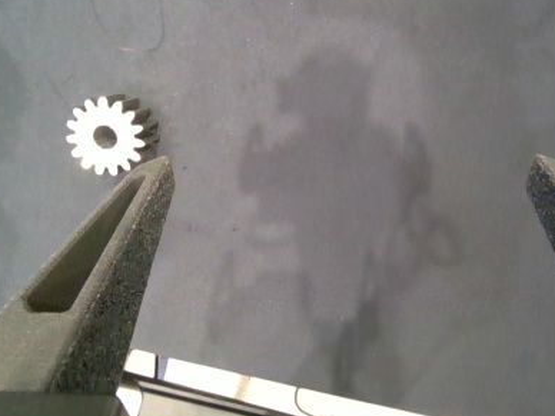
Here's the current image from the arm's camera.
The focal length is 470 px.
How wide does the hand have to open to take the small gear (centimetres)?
5.4 centimetres
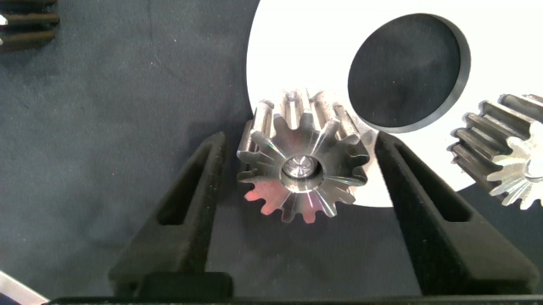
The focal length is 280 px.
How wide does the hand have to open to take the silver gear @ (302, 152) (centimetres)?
4.8 centimetres
